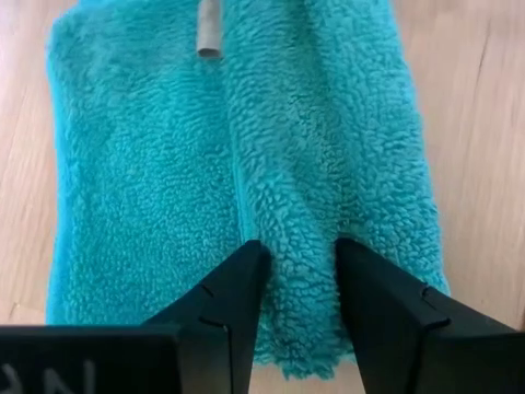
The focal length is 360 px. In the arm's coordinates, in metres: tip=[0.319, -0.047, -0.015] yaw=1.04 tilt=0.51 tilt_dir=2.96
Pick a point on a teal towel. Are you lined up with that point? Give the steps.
Teal towel: at (298, 232)
Spot straight below the gripper: (298, 263)
Error right in the image ≈ 0.002 m
Error up in the image ≈ 0.009 m
Image right, in the arm's axes = (cos(yaw), sin(yaw)) = (cos(1.04), sin(1.04)) = (0.506, 0.862)
Image up, in the arm's axes = (-sin(yaw), cos(yaw)) = (-0.862, 0.506)
Move = error right * image right + error up * image up = 0.002 * (0.506, 0.862) + 0.009 * (-0.862, 0.506) = (-0.007, 0.006) m
Goal = tip + move = (0.319, -0.047) + (-0.007, 0.006) = (0.312, -0.041) m
Length of the move = sqrt((-0.007)^2 + 0.006^2) = 0.009 m
Lined up (within 0.02 m)? 0.009 < 0.02, so yes
